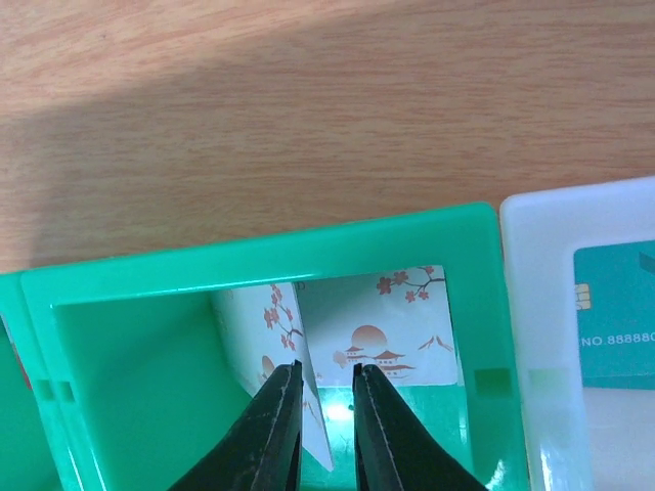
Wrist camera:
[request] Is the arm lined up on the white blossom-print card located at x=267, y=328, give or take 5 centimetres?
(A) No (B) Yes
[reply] (B) Yes
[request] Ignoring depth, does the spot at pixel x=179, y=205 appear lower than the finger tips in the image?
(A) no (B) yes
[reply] (A) no
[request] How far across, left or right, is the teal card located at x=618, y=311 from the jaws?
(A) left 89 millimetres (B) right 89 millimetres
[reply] (B) right 89 millimetres
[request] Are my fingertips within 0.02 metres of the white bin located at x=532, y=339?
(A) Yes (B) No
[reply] (B) No
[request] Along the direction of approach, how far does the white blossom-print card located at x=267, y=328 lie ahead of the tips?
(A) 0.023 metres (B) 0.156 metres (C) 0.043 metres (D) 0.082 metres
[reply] (C) 0.043 metres
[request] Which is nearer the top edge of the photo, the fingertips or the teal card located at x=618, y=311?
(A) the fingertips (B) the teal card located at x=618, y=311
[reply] (B) the teal card located at x=618, y=311
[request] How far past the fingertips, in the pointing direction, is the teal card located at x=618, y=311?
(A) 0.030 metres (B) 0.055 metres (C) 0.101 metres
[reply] (A) 0.030 metres
